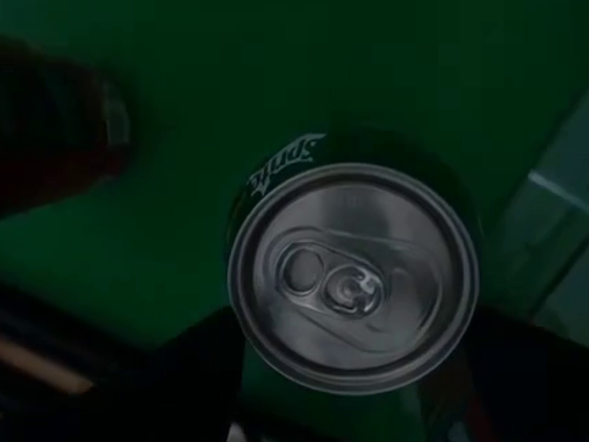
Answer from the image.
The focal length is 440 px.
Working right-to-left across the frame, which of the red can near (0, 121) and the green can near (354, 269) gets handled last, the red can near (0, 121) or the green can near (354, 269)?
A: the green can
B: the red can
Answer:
B
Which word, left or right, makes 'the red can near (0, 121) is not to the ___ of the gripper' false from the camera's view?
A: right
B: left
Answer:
B
